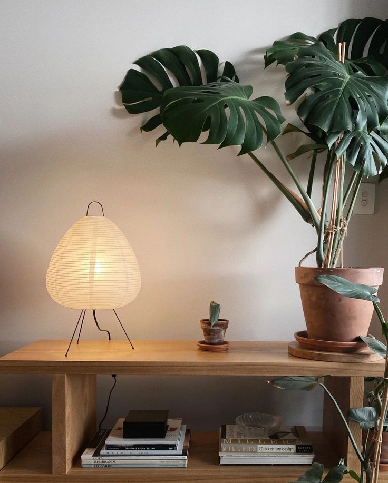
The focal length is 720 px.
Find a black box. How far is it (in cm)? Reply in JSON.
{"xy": [145, 424], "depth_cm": 194.2}
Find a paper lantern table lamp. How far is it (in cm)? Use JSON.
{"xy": [93, 269], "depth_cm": 197.6}
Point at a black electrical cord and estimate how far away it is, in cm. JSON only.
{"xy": [108, 401], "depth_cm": 223.2}
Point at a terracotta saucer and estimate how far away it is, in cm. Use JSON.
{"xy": [329, 344], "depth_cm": 189.2}
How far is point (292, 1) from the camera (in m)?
2.25
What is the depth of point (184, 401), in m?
2.26
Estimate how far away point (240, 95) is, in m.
1.88
